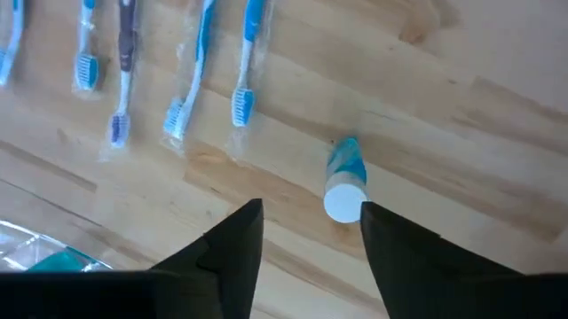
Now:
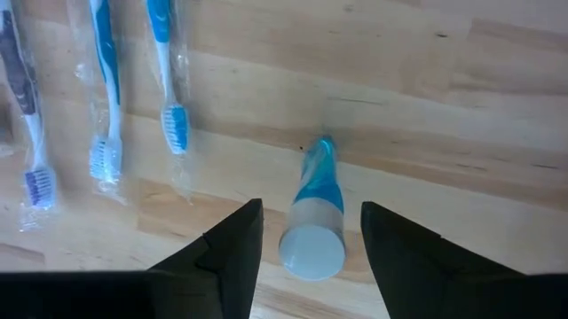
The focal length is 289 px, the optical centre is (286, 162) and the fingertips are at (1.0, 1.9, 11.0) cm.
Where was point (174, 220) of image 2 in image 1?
[216, 178]
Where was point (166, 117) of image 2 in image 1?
[237, 97]
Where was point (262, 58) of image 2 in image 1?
[319, 70]
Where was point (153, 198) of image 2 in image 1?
[203, 157]
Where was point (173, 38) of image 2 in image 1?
[257, 40]
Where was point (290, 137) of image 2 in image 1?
[325, 132]
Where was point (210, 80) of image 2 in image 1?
[277, 77]
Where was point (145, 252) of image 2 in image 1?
[183, 199]
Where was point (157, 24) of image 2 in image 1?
[249, 27]
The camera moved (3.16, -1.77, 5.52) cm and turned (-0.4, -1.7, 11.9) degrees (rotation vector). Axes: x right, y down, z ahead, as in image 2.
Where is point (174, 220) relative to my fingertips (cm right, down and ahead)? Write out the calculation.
Same point in image 1: (216, 178)
Lens distortion: small
Without the rotation = (216, 178) rotated by (0.4, 1.7, -11.9) degrees = (230, 189)
Shift in x = 230 - 174 = 56 px
Pixels from centre = 230 - 286 = -56 px
Depth = (focal length * move right - pixels from centre * move ahead) / shift = (289 * 3.16 - (-56) * 5.52) / 56 = (913.24 - (-309.12)) / 56 = 1222.36 / 56 = 21.8 cm
Right of the camera = (x - centre x) * depth / focal length = (174 - 286) * 21.8 / 289 = -8.4 cm
Down from the camera = (y - centre y) * depth / focal length = (220 - 162) * 21.8 / 289 = 4.4 cm
From the fingertips = (right, down, depth) - fingertips = (-8.4, 4.4, 21.8) - (1.0, 1.9, 11.0) = (-9.4, 2.5, 10.8) cm
Is that point where the fingertips would close? no
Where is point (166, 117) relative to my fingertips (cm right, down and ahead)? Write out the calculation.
Same point in image 1: (237, 97)
Lens distortion: small
Without the rotation = (237, 97) rotated by (0.4, 1.7, -11.9) degrees = (233, 106)
Shift in x = 233 - 166 = 67 px
Pixels from centre = 233 - 286 = -53 px
Depth = (focal length * move right - pixels from centre * move ahead) / shift = (289 * 3.16 - (-53) * 5.52) / 67 = (913.24 - (-292.56)) / 67 = 1205.8 / 67 = 18.0 cm
Right of the camera = (x - centre x) * depth / focal length = (166 - 286) * 18.0 / 289 = -7.5 cm
Down from the camera = (y - centre y) * depth / focal length = (117 - 162) * 18.0 / 289 = -2.8 cm
From the fingertips = (right, down, depth) - fingertips = (-7.5, -2.8, 18.0) - (1.0, 1.9, 11.0) = (-8.5, -4.7, 7.0) cm
Is that point where the fingertips would close? no
